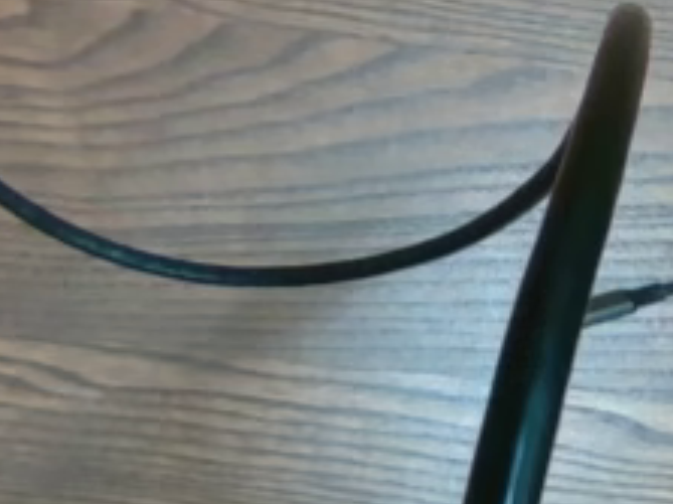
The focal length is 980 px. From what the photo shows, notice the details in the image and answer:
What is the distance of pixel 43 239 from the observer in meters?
0.356

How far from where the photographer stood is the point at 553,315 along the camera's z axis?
7.8 centimetres

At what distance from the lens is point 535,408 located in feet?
0.245

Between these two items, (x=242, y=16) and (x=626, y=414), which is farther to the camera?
(x=242, y=16)

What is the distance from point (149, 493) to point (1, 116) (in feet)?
0.463

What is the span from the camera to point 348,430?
1.135 feet

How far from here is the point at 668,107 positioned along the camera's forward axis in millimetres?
366

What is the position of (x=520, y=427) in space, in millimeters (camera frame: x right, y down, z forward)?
(14, 14, 74)

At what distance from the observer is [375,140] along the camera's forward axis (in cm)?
36.3

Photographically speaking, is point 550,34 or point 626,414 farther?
point 550,34

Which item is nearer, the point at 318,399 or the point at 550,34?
the point at 318,399

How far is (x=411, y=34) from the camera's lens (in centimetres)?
37.0

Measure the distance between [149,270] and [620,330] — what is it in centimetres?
17.0

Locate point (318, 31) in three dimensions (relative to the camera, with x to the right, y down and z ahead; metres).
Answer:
(-0.005, -0.079, 0.370)

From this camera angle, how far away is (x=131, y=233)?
357 mm

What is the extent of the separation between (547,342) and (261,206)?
28.6cm

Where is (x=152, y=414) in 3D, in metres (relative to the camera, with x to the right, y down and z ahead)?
(-0.063, 0.057, 0.347)

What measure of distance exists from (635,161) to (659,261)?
3.9 cm

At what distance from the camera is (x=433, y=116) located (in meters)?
0.365

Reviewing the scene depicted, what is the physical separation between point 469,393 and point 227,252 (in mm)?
100

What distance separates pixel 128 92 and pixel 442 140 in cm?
11.3
